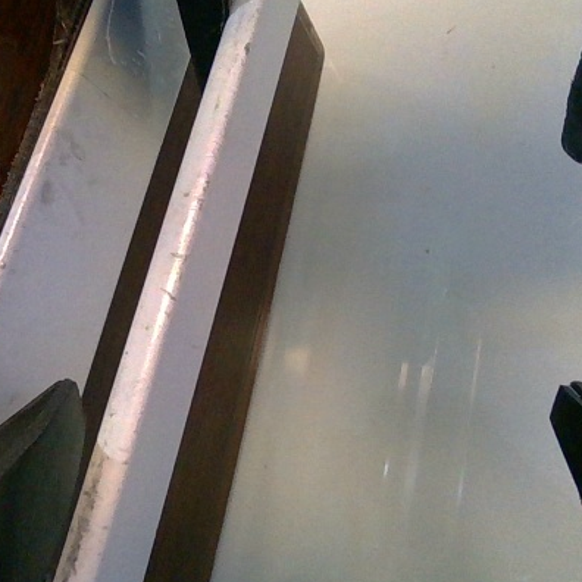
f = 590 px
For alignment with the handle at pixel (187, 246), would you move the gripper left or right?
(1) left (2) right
1
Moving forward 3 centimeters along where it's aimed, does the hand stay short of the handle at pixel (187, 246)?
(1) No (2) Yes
1
